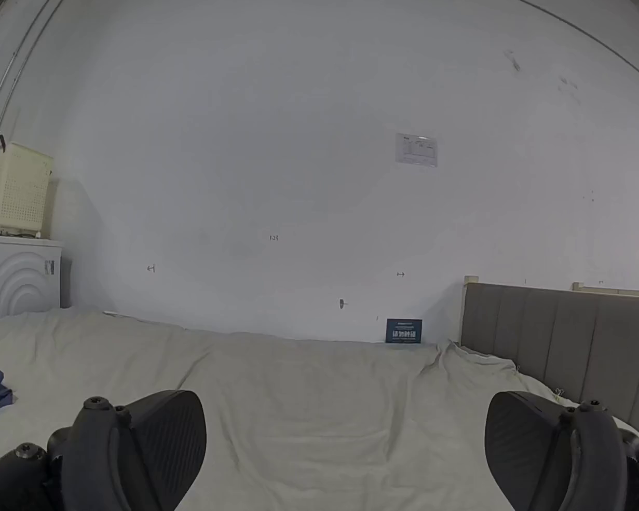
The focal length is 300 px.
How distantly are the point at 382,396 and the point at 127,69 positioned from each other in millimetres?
2236

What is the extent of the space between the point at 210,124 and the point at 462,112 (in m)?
1.369

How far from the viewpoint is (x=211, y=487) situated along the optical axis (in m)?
0.330

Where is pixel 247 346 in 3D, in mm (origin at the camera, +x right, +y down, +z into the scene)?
(-276, 343, 1071)

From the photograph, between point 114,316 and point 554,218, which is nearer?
point 114,316

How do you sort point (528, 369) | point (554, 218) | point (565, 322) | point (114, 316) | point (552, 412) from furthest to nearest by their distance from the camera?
1. point (554, 218)
2. point (114, 316)
3. point (528, 369)
4. point (565, 322)
5. point (552, 412)

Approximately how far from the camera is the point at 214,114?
1394 millimetres

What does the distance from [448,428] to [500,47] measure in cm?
219.7

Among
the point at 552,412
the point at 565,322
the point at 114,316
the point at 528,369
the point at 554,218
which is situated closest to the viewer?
the point at 552,412

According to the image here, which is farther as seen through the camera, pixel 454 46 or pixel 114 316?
pixel 454 46

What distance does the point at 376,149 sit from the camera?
1380 mm

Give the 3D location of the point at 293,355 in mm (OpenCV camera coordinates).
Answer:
(-96, 358, 1017)

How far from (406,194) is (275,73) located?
96.0cm

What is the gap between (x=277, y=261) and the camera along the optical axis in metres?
1.359

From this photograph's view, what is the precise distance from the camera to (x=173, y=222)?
137.3 centimetres

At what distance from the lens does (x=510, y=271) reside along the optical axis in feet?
4.423

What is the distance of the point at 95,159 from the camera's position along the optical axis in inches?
54.99

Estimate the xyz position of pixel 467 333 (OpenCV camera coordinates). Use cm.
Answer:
(64.8, 34.9, 116.4)

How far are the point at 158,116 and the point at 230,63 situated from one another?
0.501m

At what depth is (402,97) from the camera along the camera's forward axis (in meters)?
1.392

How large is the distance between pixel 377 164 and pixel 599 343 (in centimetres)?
119.0

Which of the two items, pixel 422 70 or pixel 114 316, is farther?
pixel 422 70

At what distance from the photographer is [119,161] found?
1.393 m
